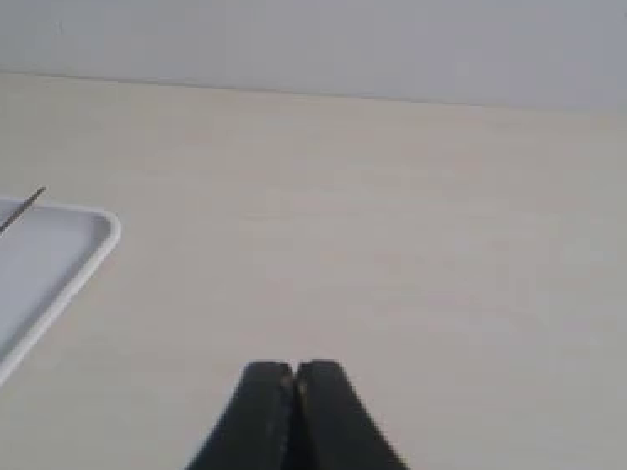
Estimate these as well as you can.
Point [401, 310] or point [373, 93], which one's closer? Point [401, 310].
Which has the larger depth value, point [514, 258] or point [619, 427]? Point [514, 258].
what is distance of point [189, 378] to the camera 405 mm.
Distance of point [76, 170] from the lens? 586 mm.
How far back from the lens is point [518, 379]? 403 mm.
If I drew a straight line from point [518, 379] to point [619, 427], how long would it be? 48 mm.
